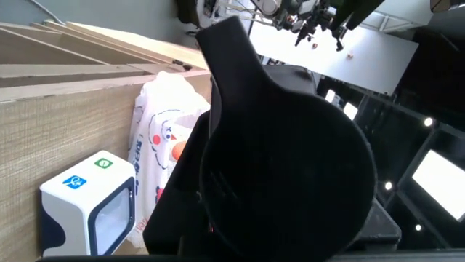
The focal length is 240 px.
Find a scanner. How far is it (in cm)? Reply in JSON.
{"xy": [86, 207], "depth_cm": 24.0}
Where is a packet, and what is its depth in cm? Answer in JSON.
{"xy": [154, 137], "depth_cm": 34.9}
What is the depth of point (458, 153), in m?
2.702
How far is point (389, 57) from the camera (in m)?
3.604
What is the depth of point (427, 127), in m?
3.108
